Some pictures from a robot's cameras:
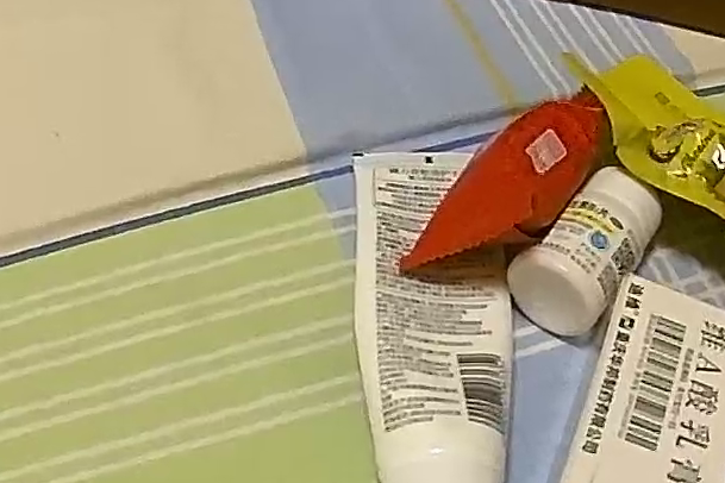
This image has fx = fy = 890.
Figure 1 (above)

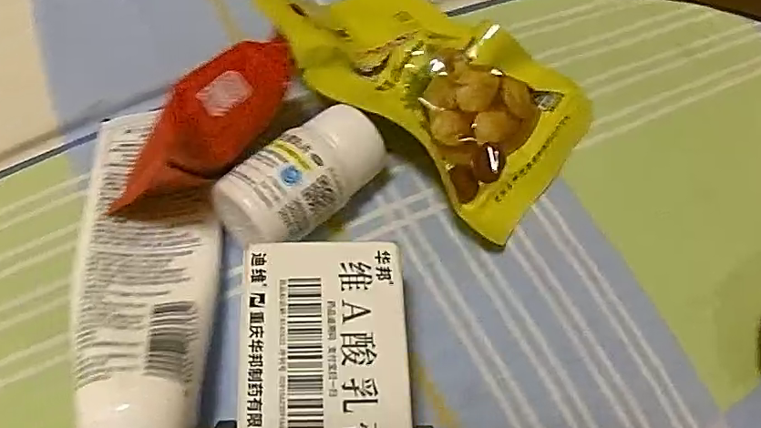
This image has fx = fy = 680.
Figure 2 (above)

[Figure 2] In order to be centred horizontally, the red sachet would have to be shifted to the right.
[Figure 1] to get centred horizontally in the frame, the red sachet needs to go left.
